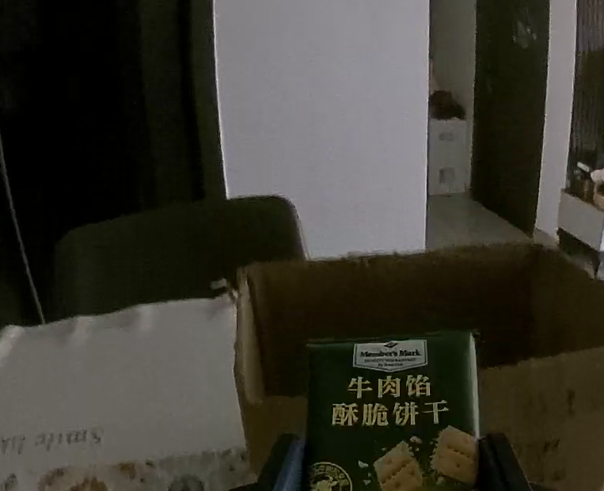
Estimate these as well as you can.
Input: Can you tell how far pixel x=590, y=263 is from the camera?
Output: 2.15 m.
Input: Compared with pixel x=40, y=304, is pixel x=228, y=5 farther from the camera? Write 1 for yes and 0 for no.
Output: 0
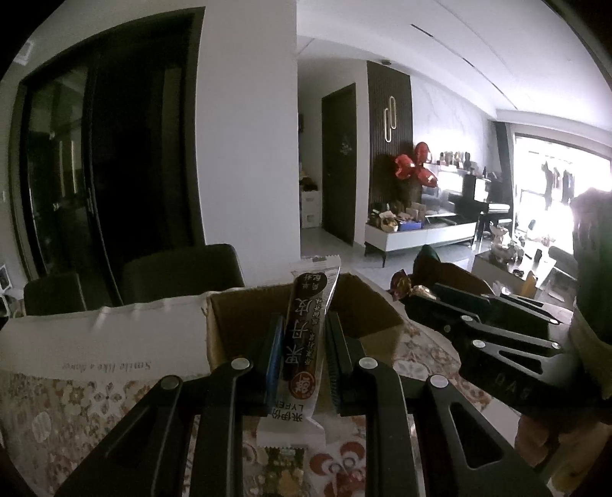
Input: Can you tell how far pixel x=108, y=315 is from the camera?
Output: 0.48 m.
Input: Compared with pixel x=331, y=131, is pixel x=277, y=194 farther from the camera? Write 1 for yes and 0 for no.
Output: 0
